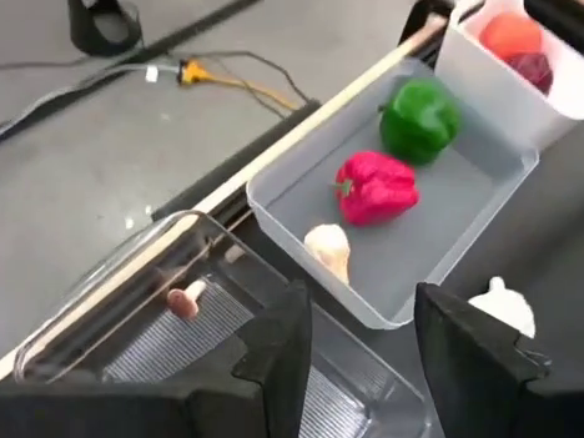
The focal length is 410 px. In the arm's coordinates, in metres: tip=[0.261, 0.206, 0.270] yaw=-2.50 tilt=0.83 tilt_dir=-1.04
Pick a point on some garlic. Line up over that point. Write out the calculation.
Garlic: pixel (327, 250)
Going straight down, the gripper lands at: (303, 394)
Error right in the image ≈ 0.017 m
Error up in the image ≈ 0.122 m
Image right, in the arm's axes = (cos(yaw), sin(yaw)) = (cos(-2.50), sin(-2.50)) = (-0.801, -0.598)
Image up, in the arm's axes = (-sin(yaw), cos(yaw)) = (0.598, -0.801)
Move = error right × image right + error up × image up = 0.017 × (-0.801, -0.598) + 0.122 × (0.598, -0.801) = (0.059, -0.108) m
New position = tip + move = (0.261, 0.206) + (0.059, -0.108) = (0.320, 0.098) m
Length of the move = √(0.059² + (-0.108)²) = 0.123 m
Lined up already (within 0.02 m)? 0.123 ≥ 0.02, so no
